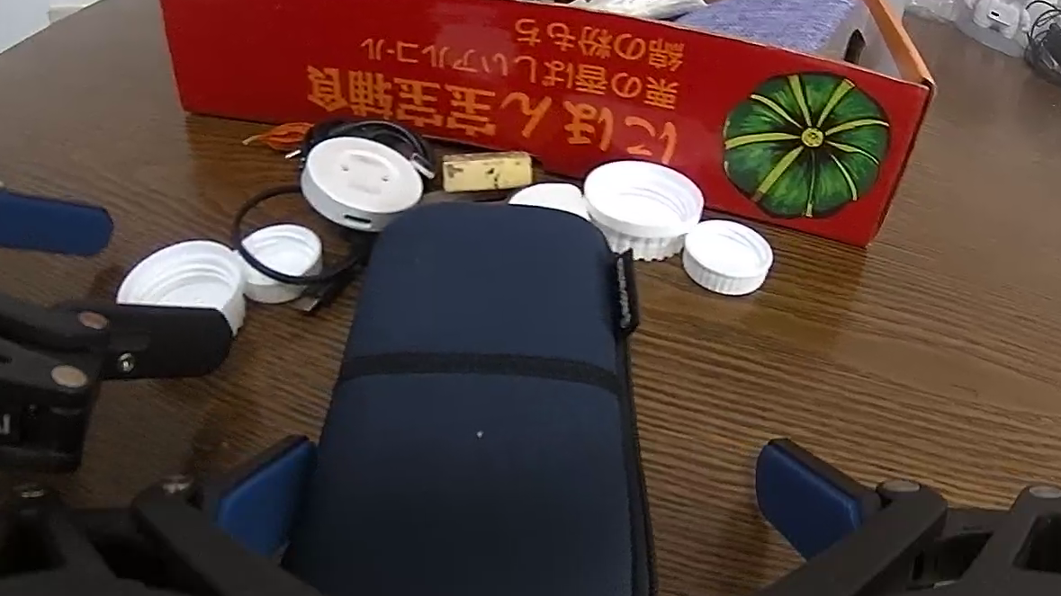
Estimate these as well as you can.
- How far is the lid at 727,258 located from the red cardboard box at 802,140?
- ~5.2cm
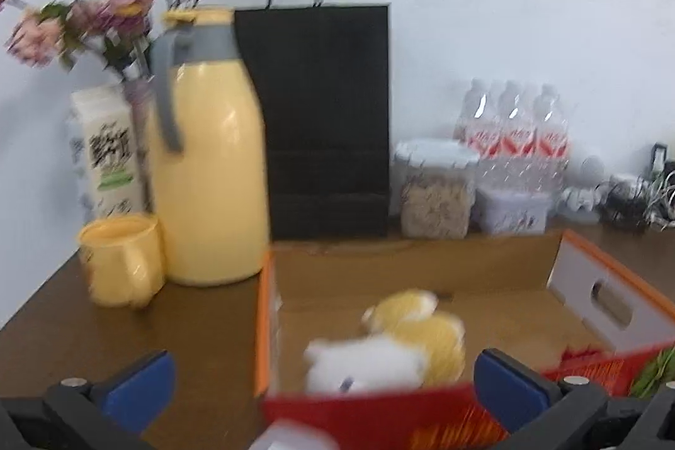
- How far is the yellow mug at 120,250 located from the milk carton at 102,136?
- ~18.7cm
